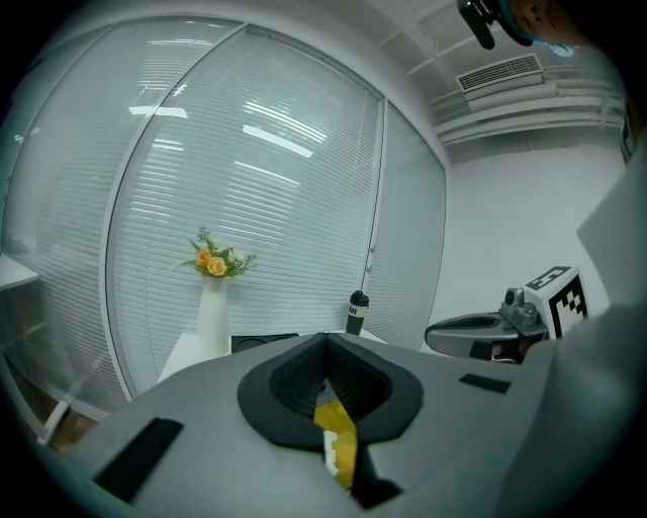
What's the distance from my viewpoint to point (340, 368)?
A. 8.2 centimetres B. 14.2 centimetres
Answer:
A
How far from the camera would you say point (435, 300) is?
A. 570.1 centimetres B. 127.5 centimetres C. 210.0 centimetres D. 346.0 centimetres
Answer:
B
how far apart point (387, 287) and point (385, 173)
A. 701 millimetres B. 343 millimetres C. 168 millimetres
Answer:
A
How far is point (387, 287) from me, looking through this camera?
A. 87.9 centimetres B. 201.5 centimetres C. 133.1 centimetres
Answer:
A
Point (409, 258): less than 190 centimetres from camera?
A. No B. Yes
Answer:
B
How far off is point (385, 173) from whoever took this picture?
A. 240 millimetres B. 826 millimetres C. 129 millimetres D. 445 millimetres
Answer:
B
